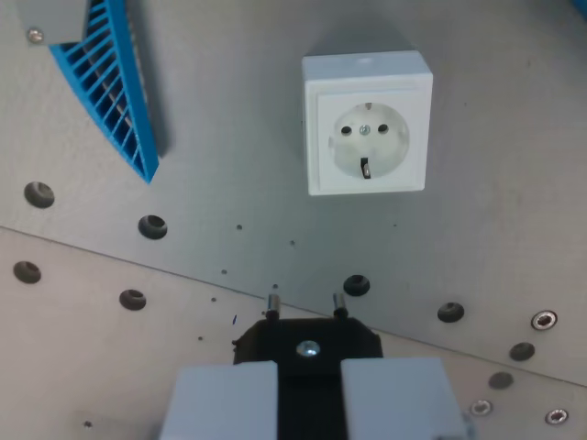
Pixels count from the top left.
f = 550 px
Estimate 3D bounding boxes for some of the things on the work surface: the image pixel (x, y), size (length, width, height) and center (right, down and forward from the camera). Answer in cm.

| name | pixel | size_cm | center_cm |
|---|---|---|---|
| white power socket | [367, 115] | [6.2, 6.0, 5.1] | [3.6, -5.3, 29.5] |

